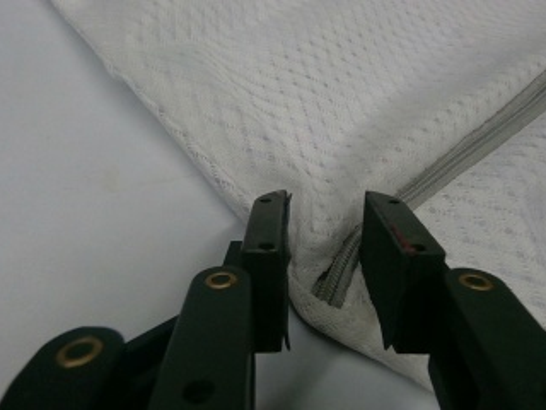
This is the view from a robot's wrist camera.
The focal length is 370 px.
Query: Does pixel <161, 118> lie beyond 20 centimetres of the camera?
Result: no
Query: camera distance: pixel <330, 289> less than the zipper located at <516, 115>?
Result: yes
Query: Less than 8.6 centimetres from the camera: is that where pixel <540, 130> is?
Result: no
Query: how far between the zipper located at <516, 115> and pixel <364, 185>
[centimeters] Tell me briefly.
Result: ~9.6 centimetres
Query: How far back from the lens is pixel <364, 185>? [centimeters] Tell me briefly.
Result: 12.0 centimetres.
Query: camera to pixel <313, 275> longer than camera to pixel <384, 222>?
Result: yes
Query: In this image, is pixel <40, 260> over 23 centimetres away from the camera?
Result: no
